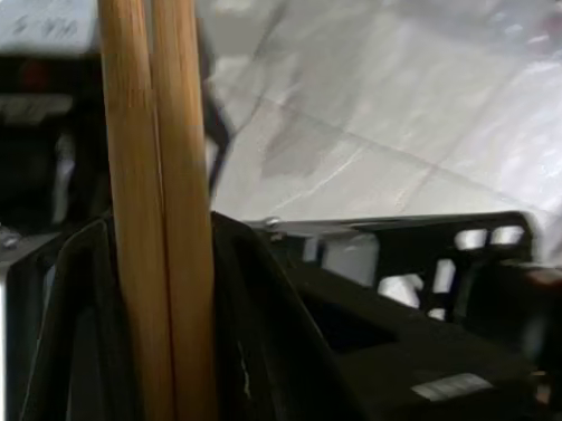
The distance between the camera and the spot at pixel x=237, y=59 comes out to 1125 millimetres.
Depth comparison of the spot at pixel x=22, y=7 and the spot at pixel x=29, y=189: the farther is the spot at pixel x=29, y=189.
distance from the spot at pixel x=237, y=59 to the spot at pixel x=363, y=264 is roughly 603 millimetres
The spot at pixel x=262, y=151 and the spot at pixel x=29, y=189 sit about 509 millimetres from each other.
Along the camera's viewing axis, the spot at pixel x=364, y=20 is 1217 millimetres out.
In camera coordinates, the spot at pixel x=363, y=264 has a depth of 601 millimetres.
